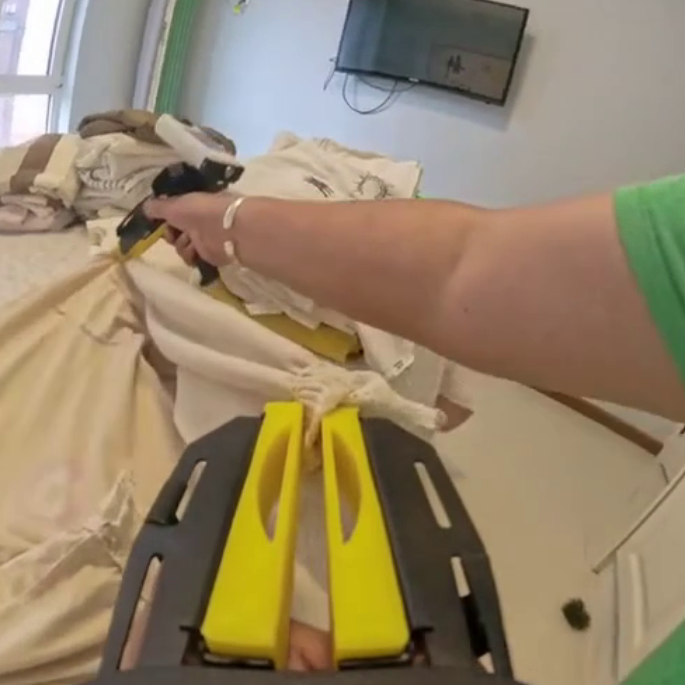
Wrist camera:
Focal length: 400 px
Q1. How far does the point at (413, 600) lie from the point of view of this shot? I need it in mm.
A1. 61 millimeters

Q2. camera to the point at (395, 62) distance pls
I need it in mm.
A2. 1771 millimeters

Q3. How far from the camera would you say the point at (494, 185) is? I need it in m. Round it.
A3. 1.85 meters

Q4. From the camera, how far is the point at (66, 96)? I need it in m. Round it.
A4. 1.88 meters

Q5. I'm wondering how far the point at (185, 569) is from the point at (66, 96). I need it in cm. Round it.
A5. 296 centimeters

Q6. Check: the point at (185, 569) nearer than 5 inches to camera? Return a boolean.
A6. true

